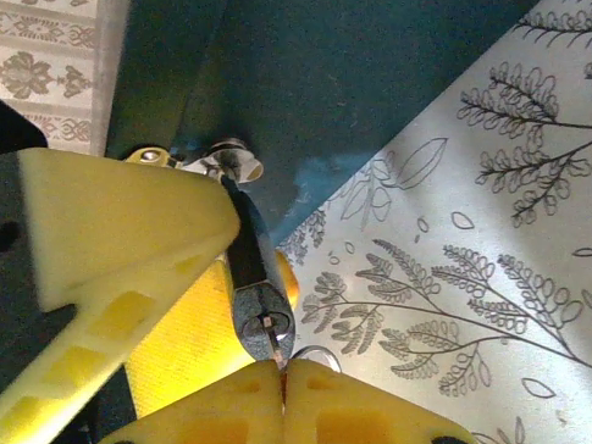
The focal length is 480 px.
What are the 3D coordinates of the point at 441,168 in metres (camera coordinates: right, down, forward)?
(0.035, -0.013, 0.116)

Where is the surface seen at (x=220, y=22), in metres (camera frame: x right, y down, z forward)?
(-0.013, -0.034, 0.080)

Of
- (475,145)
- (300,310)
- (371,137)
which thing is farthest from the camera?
(300,310)

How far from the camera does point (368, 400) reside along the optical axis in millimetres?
75

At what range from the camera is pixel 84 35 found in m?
0.683

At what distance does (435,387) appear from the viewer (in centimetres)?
11.6

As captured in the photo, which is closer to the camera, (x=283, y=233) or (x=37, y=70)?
(x=283, y=233)

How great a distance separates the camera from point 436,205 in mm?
117

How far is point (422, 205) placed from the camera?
122 mm

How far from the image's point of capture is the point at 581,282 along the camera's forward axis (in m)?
0.084

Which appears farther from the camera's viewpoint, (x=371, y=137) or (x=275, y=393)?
(x=371, y=137)

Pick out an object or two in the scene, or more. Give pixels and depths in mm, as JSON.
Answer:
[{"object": "small dark padlock", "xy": [255, 275], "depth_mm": 104}, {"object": "blue swirl-painted tin", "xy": [370, 35], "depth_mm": 92}, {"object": "key", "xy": [275, 343], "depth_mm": 101}]

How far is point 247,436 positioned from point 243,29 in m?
0.067

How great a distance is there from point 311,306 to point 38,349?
0.114 m

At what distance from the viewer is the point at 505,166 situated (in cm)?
9.9

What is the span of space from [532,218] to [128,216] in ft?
0.249

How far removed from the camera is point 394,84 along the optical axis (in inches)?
4.29

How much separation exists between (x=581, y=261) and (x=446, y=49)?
0.165 feet
